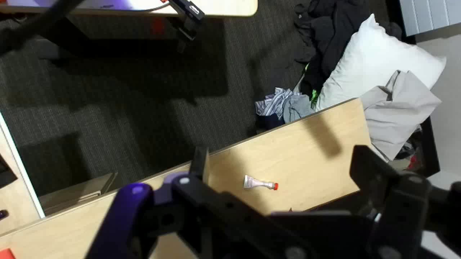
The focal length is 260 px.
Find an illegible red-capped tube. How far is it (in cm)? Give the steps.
Location: (256, 183)
Endpoints: (244, 181), (278, 188)
Size in pixels = √((278 − 244)² + (188 − 181)²) = 35 px
True size ≈ 8.3 cm
Distance from the camera = focal length × true size / size in pixels = 260 × 8.3 / 35 = 61.7 cm
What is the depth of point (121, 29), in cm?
119.9
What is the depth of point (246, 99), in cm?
146.0
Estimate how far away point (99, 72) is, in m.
1.243
